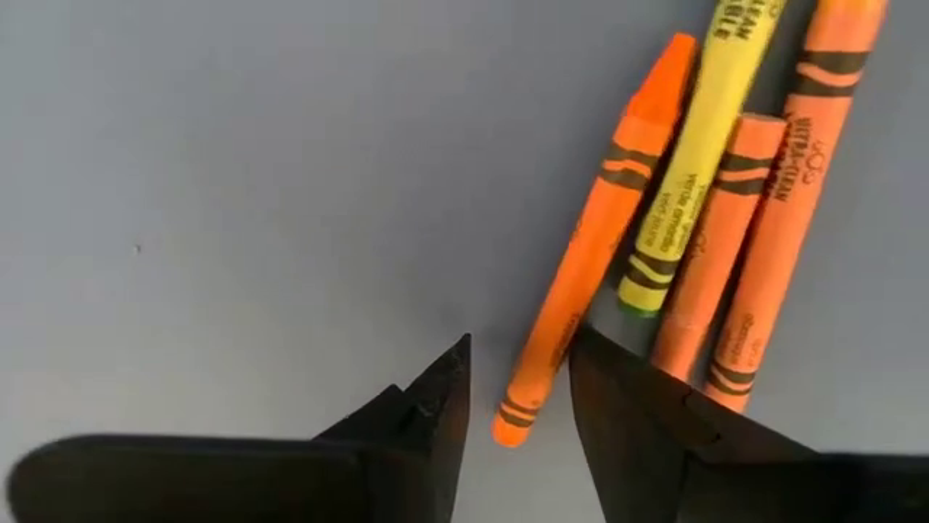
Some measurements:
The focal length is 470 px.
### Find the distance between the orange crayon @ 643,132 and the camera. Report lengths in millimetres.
Roughly 81 millimetres.

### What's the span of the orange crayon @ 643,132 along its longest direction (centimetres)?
Roughly 9.1 centimetres.

